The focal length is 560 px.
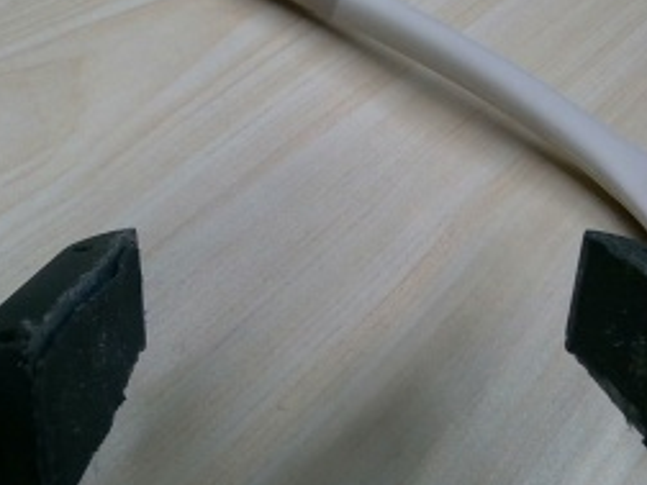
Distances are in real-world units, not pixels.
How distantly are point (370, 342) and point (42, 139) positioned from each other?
0.099 meters

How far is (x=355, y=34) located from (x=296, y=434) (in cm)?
12.4

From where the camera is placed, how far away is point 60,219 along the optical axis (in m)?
0.133

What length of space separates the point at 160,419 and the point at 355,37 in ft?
0.420

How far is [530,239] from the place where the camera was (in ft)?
0.494

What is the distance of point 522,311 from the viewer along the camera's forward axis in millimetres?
140

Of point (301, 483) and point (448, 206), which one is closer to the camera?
point (301, 483)

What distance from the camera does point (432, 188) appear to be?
15.4 cm

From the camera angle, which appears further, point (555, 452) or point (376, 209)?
point (376, 209)

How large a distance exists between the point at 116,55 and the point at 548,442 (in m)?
0.152

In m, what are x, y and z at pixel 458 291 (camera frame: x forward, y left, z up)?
(0.140, -0.033, -0.012)

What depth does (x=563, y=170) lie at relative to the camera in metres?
0.164

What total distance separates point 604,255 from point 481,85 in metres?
0.089

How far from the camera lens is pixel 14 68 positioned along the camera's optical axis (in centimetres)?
15.2

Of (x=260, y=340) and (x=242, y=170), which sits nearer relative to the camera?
(x=260, y=340)

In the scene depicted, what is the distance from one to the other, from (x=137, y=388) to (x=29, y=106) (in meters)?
0.084

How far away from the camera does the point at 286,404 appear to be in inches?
4.77

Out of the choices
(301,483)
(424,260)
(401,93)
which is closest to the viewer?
(301,483)

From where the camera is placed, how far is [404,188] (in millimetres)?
153

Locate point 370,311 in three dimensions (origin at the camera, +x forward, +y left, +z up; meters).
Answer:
(0.134, -0.011, -0.016)

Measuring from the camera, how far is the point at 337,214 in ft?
0.478

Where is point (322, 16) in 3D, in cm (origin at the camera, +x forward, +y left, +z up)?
(17.1, 0.0, 7.0)

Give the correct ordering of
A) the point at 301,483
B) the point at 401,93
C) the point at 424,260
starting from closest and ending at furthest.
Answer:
the point at 301,483, the point at 424,260, the point at 401,93
